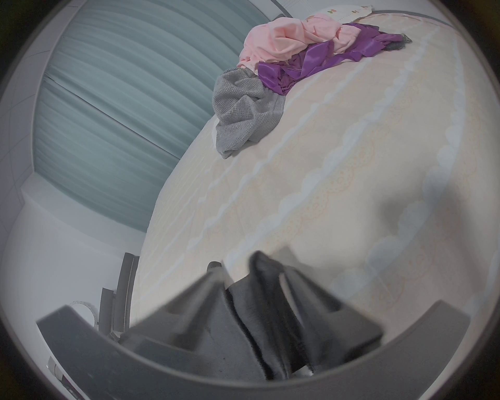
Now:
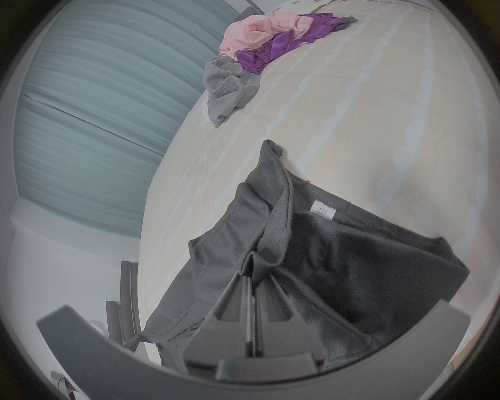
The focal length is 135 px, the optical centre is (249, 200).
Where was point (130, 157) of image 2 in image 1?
[145, 155]
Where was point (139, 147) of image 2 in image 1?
[155, 147]
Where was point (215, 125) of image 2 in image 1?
[223, 156]
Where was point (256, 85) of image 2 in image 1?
[278, 113]
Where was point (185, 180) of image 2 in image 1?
[184, 213]
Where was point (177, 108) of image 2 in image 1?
[197, 113]
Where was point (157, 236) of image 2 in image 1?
[154, 256]
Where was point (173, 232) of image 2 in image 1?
[166, 268]
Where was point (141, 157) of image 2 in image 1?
[156, 156]
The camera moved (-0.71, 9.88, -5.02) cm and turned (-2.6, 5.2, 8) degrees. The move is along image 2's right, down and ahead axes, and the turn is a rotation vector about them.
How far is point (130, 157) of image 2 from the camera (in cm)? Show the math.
In image 1: (145, 155)
Lens distortion: too large to triangulate
Depth ≈ 113.3 cm
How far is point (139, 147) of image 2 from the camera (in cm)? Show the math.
In image 1: (155, 147)
Lens distortion: too large to triangulate
Depth ≈ 113.2 cm
